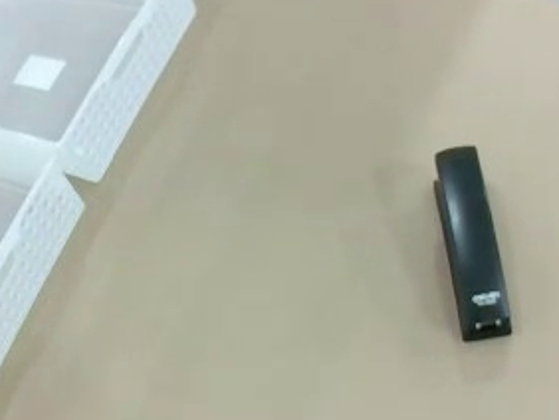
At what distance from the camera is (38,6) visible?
715 millimetres

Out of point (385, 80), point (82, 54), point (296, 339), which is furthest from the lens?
point (82, 54)

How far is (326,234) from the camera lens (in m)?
0.512

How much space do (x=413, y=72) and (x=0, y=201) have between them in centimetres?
36.7

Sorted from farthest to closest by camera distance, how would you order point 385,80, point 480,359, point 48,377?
point 385,80
point 48,377
point 480,359

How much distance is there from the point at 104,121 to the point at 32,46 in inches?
7.41

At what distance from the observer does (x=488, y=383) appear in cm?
43.4

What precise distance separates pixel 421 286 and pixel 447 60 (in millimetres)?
191

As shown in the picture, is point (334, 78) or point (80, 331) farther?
point (334, 78)

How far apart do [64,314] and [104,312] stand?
0.114 ft

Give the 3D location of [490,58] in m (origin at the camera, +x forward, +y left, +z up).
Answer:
(0.547, -0.168, 0.120)

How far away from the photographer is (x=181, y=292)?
51.9 cm

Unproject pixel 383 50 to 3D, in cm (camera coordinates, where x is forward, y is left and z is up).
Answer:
(57.5, -8.6, 13.0)

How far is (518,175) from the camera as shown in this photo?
1.625 feet

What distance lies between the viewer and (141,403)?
484 millimetres

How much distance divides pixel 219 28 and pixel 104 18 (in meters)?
0.128

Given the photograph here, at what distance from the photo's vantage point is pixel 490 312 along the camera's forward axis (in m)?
0.421

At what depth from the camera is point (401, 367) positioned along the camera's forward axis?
0.454 meters

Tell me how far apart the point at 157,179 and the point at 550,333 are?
0.320 metres

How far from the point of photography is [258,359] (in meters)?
0.479

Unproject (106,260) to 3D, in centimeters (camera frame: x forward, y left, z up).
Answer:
(54.7, 13.4, -3.9)

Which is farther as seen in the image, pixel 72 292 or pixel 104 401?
pixel 72 292
